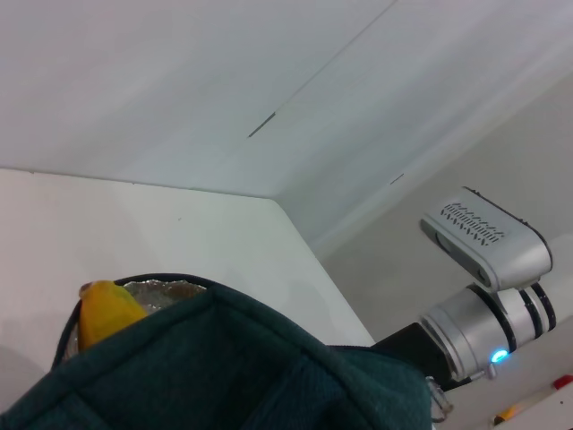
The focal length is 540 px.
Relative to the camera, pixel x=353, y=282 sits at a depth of 1697 millimeters.
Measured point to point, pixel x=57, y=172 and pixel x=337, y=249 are 1274 millimeters apart.
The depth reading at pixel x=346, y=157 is 955 millimeters.
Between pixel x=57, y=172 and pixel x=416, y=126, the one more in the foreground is pixel x=57, y=172.
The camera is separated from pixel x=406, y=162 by 1250 millimeters.
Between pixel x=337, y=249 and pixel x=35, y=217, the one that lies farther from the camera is pixel x=337, y=249.
